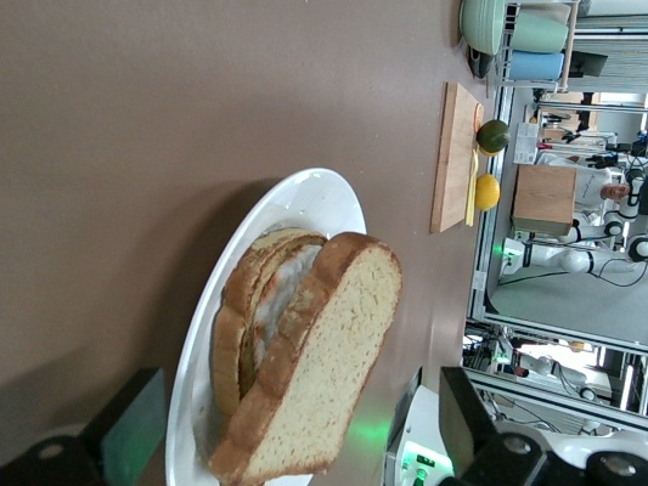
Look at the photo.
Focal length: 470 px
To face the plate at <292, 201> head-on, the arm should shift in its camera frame up.
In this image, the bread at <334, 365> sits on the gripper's right.
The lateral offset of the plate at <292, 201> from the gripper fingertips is 13mm left.
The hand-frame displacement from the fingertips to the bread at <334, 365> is 12mm right, 40mm down and 99mm forward.
